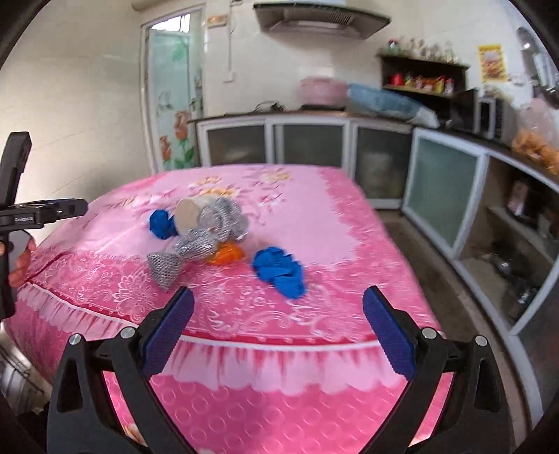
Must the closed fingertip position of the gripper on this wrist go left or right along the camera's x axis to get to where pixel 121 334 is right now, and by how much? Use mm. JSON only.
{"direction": "left", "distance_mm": 65}

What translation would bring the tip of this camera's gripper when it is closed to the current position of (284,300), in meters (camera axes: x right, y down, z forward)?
(0.004, 0.046, 0.104)

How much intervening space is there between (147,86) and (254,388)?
2378 mm

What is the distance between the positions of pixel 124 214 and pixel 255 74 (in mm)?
1590

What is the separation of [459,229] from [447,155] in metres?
0.39

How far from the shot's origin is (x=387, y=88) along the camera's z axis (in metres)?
1.41

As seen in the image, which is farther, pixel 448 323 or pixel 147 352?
pixel 448 323

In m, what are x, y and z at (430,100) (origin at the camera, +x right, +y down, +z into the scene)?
(1.309, -1.093, 1.266)

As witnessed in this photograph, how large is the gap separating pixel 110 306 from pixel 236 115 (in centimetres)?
118.8

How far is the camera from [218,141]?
1.21 m

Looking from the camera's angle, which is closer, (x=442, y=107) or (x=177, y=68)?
(x=442, y=107)

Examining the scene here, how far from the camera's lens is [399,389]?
0.414 feet

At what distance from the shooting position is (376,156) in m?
1.25

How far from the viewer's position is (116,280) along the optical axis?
244 millimetres

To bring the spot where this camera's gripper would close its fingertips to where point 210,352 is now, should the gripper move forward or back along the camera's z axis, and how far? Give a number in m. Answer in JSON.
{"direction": "forward", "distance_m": 0.041}

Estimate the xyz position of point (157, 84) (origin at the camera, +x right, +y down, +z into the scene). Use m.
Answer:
(-1.232, -1.444, 1.559)

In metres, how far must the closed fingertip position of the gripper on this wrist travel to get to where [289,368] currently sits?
0.09

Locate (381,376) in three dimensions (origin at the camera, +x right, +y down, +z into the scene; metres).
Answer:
(0.091, 0.133, 0.142)

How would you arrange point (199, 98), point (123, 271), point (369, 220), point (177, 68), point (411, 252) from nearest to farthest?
1. point (123, 271)
2. point (369, 220)
3. point (411, 252)
4. point (177, 68)
5. point (199, 98)

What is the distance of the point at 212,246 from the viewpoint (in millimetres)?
273

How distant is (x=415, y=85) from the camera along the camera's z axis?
4.112ft

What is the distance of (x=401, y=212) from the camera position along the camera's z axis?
139.0cm

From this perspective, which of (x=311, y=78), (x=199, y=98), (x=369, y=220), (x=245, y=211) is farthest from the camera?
(x=199, y=98)

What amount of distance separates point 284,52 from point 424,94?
4.082 ft

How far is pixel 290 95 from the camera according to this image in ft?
5.01

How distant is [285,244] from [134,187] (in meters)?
0.61

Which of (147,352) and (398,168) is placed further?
(398,168)
